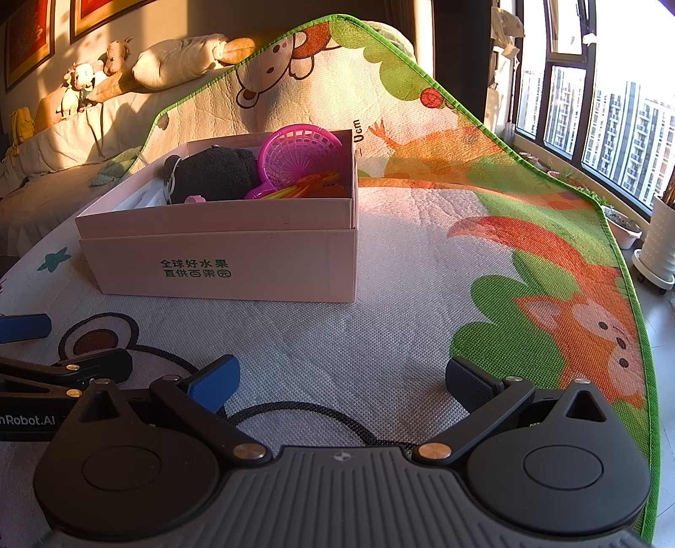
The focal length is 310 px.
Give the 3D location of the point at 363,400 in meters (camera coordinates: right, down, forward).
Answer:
(0.010, 0.054, 0.140)

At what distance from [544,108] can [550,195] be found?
9.853 ft

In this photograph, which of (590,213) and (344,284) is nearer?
(344,284)

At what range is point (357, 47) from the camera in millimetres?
453

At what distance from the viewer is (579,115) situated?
1816 mm

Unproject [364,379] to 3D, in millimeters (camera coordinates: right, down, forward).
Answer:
(11, 47, 150)

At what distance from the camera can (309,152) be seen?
0.887 feet

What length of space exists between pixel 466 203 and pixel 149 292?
0.309 metres

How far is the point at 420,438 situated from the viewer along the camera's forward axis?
0.406 feet

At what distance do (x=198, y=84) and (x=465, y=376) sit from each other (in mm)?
1279

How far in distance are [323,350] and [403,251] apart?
0.113 metres

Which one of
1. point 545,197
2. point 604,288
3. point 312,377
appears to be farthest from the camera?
point 545,197

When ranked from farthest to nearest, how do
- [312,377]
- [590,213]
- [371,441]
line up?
[590,213] > [312,377] > [371,441]

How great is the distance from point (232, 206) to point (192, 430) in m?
0.114

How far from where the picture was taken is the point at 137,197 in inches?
8.02

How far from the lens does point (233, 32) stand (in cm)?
94.1

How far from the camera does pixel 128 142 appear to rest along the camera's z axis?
3.414 ft

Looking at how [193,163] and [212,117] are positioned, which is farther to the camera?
[212,117]

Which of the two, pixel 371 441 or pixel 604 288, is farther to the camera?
pixel 604 288

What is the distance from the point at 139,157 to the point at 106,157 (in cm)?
71.8

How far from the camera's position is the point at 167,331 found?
0.172 m

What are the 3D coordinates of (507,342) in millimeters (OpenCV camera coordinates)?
(97, 34, 165)

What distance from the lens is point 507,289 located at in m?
0.203
